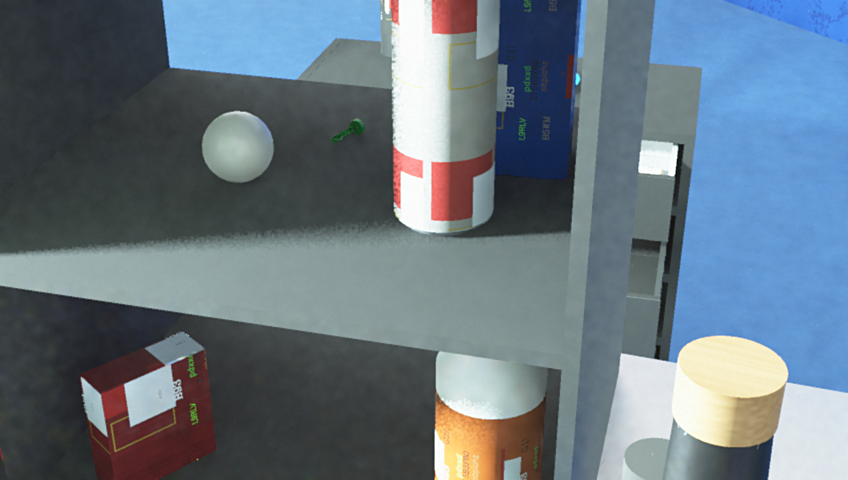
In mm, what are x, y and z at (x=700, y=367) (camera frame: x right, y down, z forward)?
(78, 36, 325)

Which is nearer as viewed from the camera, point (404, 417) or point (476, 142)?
point (476, 142)

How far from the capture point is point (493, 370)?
0.623 metres

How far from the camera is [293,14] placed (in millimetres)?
4334

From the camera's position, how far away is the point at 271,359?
0.844 m

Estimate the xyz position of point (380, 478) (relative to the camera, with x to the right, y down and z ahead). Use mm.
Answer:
(-27, 150, 729)

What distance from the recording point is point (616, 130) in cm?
54.3

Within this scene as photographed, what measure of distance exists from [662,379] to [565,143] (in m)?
0.259

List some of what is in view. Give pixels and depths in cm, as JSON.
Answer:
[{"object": "ball", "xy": [237, 147], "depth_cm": 63.4}, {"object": "box", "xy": [149, 410], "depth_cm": 70.1}]

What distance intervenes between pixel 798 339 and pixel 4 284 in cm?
209.2

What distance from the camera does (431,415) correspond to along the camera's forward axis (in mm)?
785

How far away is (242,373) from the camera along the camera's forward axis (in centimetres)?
82.9

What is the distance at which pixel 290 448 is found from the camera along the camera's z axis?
29.71 inches

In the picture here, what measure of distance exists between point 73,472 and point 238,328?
186 millimetres

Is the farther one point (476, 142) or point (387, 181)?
point (387, 181)

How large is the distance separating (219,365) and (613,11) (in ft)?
1.568

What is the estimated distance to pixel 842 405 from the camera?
808mm
